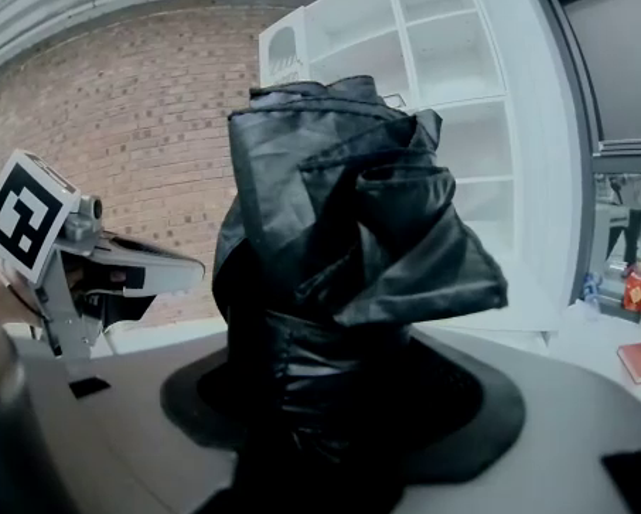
| point x=495, y=129 distance from viewpoint | 21.0in. |
| point x=173, y=89/point x=276, y=201 farther from lens | Point x=173, y=89. |
| estimated depth of point x=474, y=145 | 25.1in. |
| camera range to point x=520, y=160 | 16.7in. |
| straight-line distance point x=520, y=160 to point x=211, y=300 | 62.8in. |
